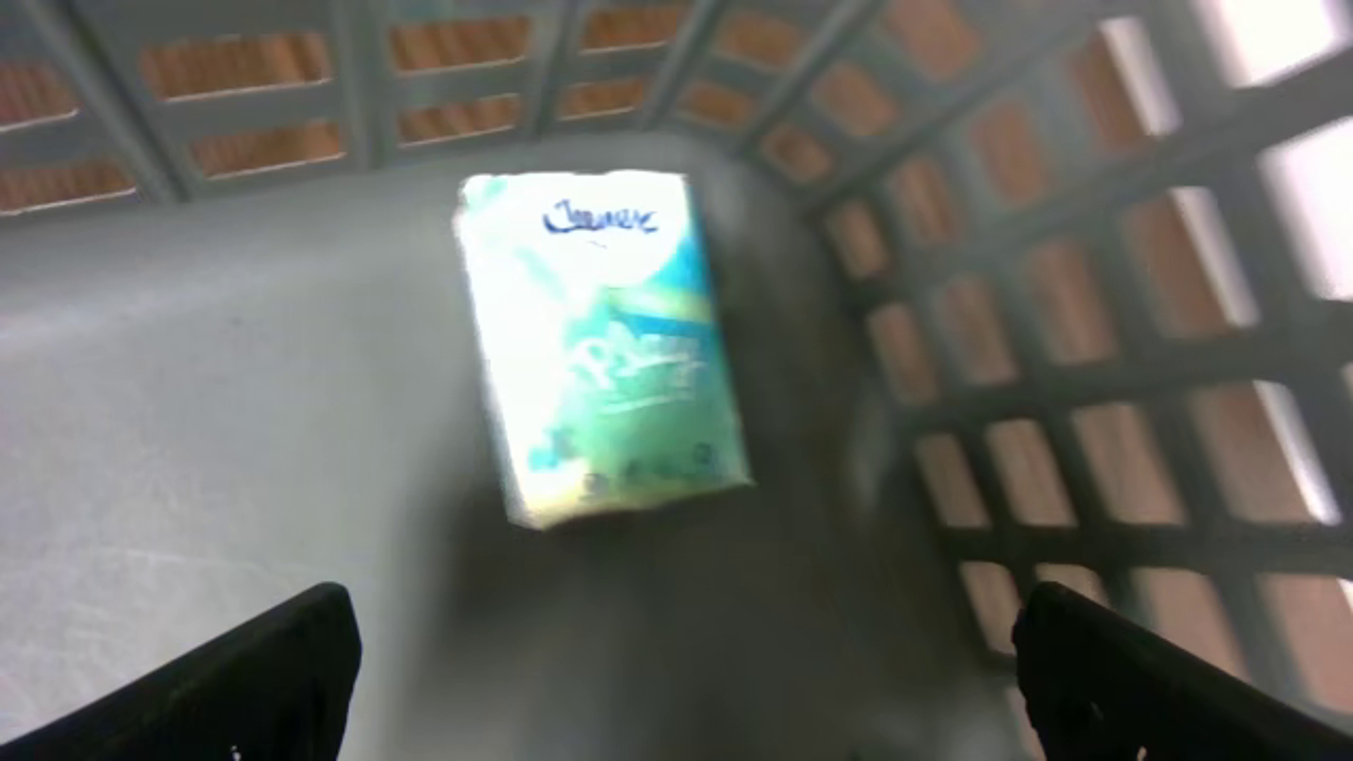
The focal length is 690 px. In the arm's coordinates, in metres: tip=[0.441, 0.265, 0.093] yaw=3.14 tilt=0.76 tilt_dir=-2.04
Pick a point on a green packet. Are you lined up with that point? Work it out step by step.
Green packet: pixel (618, 430)
Going straight down, the gripper lands at: (563, 586)
Gap right in the image: about 0.006 m
Gap up in the image: about 0.034 m
Image right, in the arm's axes = (cos(yaw), sin(yaw)) = (cos(3.14), sin(3.14)) = (-1.000, 0.002)
Image up, in the arm's axes = (-sin(yaw), cos(yaw)) = (-0.002, -1.000)
Move = gap right * image right + gap up * image up = 0.006 * (-1.000, 0.002) + 0.034 * (-0.002, -1.000) = (-0.006, -0.034) m
Target = tip + move = (0.441, 0.265) + (-0.006, -0.034) = (0.435, 0.231) m
Distance to move = sqrt((-0.006)^2 + (-0.034)^2) = 0.035 m
Lined up (within 0.02 m)? 0.035 >= 0.02, so no
